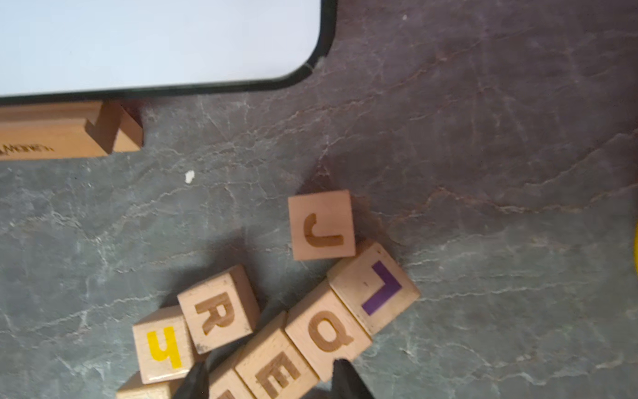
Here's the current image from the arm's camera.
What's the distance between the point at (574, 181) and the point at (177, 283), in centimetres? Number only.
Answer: 22.2
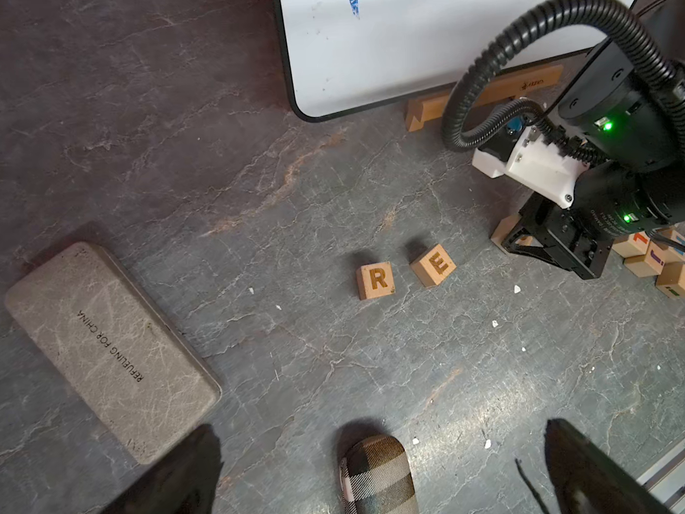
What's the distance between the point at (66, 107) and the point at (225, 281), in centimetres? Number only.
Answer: 20.5
